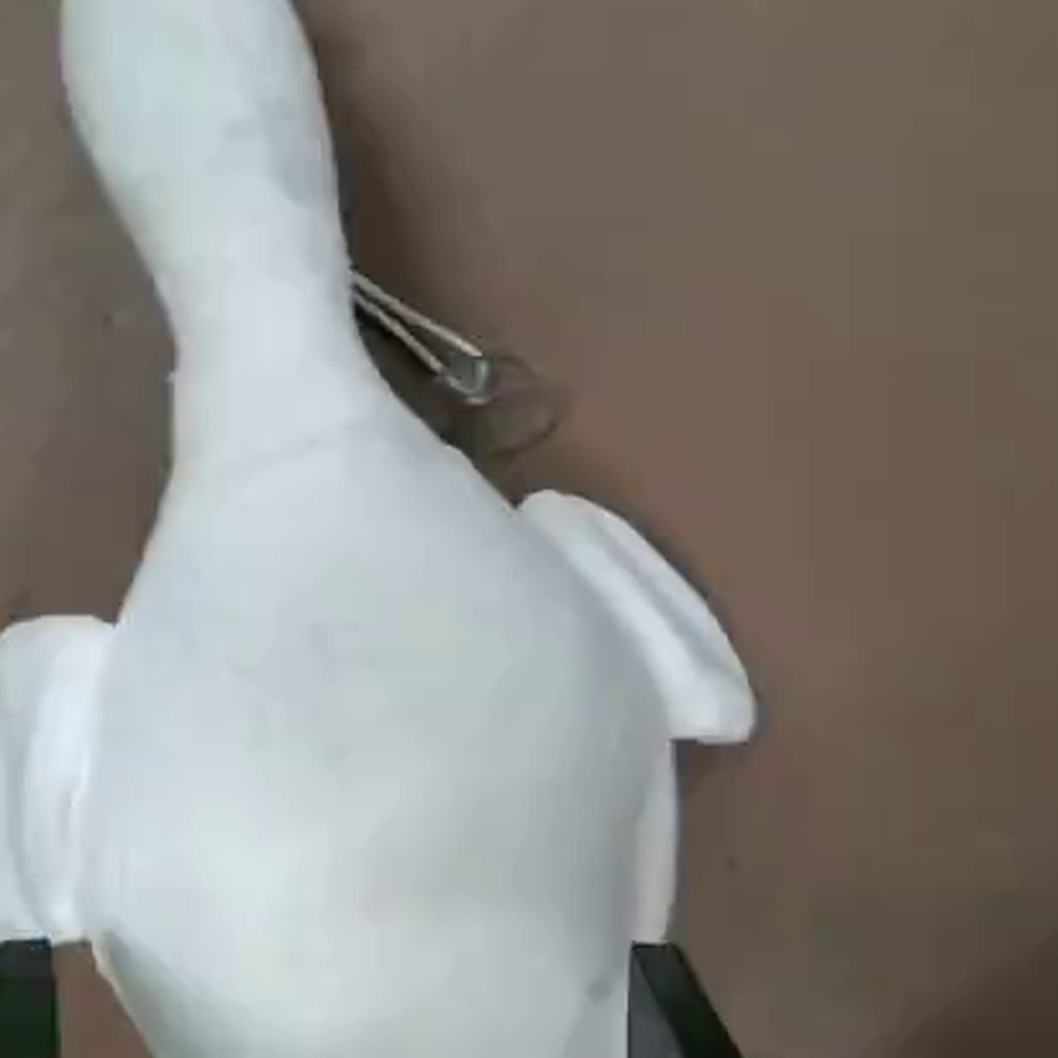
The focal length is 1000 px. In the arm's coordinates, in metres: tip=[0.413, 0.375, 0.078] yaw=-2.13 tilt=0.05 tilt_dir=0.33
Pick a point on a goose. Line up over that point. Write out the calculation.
Goose: pixel (326, 808)
Spot straight below the gripper: (348, 953)
Gap right in the image ≈ -0.003 m
Gap up in the image ≈ 0.024 m
Image right, in the arm's axes = (cos(yaw), sin(yaw)) = (cos(-2.13), sin(-2.13)) = (-0.531, -0.848)
Image up, in the arm's axes = (-sin(yaw), cos(yaw)) = (0.848, -0.531)
Move = gap right · image right + gap up · image up = -0.003 · (-0.531, -0.848) + 0.024 · (0.848, -0.531) = (0.022, -0.010) m
Goal = tip + move = (0.413, 0.375) + (0.022, -0.010) = (0.435, 0.365) m
Length of the move = √(0.022² + (-0.010)²) = 0.024 m
Lined up before moving (within 0.02 m)? 0.024 ≥ 0.02, so no
